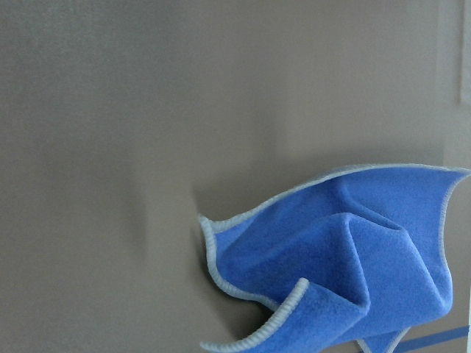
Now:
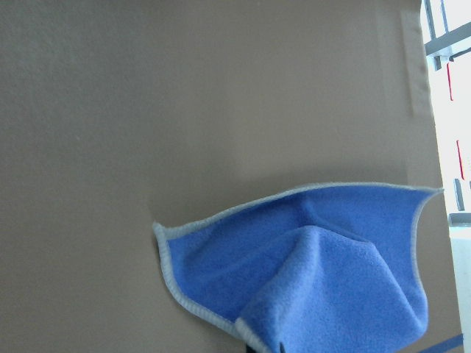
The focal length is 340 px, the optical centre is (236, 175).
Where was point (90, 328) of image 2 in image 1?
[109, 258]
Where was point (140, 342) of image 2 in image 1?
[157, 280]
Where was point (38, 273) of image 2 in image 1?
[62, 194]
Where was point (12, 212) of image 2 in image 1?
[41, 125]
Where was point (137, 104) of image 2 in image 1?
[182, 31]
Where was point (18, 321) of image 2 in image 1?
[37, 240]
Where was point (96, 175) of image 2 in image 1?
[131, 101]
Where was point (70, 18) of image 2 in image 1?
out of view
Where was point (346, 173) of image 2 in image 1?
[386, 143]
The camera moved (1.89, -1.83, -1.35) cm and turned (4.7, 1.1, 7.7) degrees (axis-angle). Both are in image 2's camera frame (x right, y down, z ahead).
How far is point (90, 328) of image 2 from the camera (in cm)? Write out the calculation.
Same point in image 1: (109, 258)
Lens distortion: small
Without the rotation = (109, 258) rotated by (-4.7, -1.1, -7.7) degrees = (113, 306)
Disparity in x = 113 - 90 = 23 px
Pixels from centre = 113 - 236 = -123 px
Depth = (focal length * move right - pixels from centre * move ahead) / disparity = (340 * 1.89 - (-123) * (-1.35)) / 23 = (642.6 - 166.05) / 23 = 476.55 / 23 = 20.7 cm
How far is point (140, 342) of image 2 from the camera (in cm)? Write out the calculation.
Same point in image 1: (157, 280)
Lens distortion: small
Without the rotation = (157, 280) rotated by (-4.7, -1.1, -7.7) degrees = (165, 322)
Disparity in x = 165 - 140 = 25 px
Pixels from centre = 165 - 236 = -71 px
Depth = (focal length * move right - pixels from centre * move ahead) / disparity = (340 * 1.89 - (-71) * (-1.35)) / 25 = (642.6 - 95.85) / 25 = 546.75 / 25 = 21.9 cm
